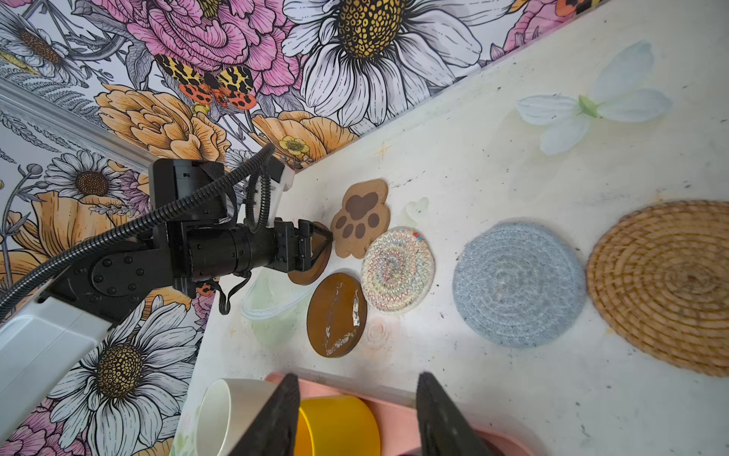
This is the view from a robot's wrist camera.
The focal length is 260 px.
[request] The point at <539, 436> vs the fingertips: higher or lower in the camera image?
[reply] lower
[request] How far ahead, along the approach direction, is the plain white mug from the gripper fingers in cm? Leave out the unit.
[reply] 12.3
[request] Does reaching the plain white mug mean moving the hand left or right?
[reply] left
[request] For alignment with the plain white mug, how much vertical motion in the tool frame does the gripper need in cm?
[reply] down by 19.2
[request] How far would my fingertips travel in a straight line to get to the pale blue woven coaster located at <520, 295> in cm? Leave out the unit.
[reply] 19.7
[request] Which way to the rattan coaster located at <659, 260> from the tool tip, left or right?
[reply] right
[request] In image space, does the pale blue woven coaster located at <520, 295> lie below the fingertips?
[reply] no
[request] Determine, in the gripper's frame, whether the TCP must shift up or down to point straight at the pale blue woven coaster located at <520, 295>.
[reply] down
